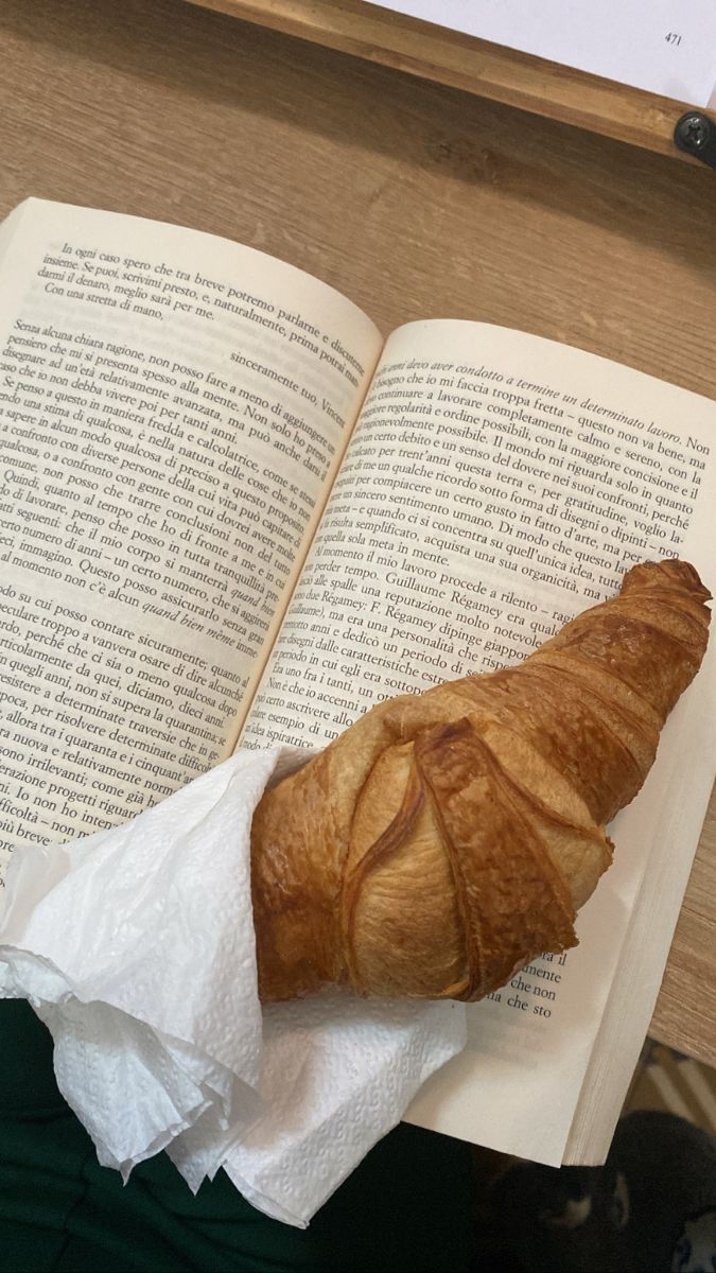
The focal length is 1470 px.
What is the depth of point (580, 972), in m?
0.408
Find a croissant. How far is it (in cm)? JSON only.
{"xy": [473, 808], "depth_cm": 34.8}
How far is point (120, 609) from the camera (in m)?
0.424
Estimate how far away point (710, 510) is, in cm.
43.3
